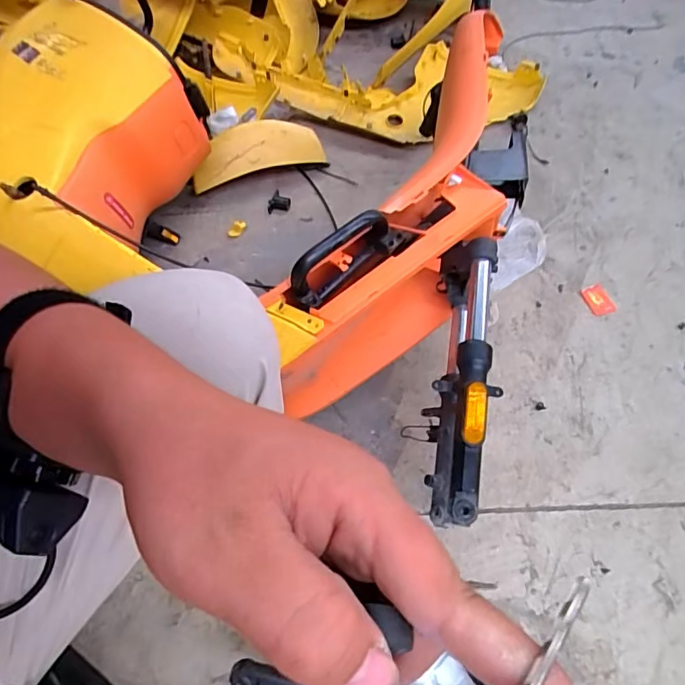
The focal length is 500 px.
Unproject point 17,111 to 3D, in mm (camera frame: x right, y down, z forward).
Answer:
(-505, -360, 789)

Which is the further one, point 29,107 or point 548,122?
point 548,122

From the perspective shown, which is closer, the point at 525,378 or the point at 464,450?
the point at 464,450

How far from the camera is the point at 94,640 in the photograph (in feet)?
2.166

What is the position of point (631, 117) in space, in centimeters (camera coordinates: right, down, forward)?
(77.3, -60.1, 131.8)

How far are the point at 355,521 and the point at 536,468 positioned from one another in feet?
2.352

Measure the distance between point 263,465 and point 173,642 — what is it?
660 millimetres

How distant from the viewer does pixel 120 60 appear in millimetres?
768

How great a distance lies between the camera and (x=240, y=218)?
1.078 m

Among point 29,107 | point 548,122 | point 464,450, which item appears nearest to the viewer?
point 464,450

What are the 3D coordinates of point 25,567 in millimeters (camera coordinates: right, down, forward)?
(-194, 138, 308)

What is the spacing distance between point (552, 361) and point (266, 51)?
1163 mm

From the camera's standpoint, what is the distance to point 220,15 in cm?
135.1

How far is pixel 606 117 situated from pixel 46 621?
155.4 cm

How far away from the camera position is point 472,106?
65.0cm

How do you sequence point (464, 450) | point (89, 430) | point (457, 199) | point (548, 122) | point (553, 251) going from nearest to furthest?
point (89, 430) < point (464, 450) < point (457, 199) < point (553, 251) < point (548, 122)

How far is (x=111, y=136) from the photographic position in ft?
2.552

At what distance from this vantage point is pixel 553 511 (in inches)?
29.27

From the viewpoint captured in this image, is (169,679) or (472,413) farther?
(169,679)

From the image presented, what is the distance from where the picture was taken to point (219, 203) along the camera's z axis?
43.18 inches

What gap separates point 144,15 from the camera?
3.633 ft

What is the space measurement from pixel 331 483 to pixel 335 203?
3.581 ft

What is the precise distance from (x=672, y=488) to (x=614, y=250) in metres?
0.508
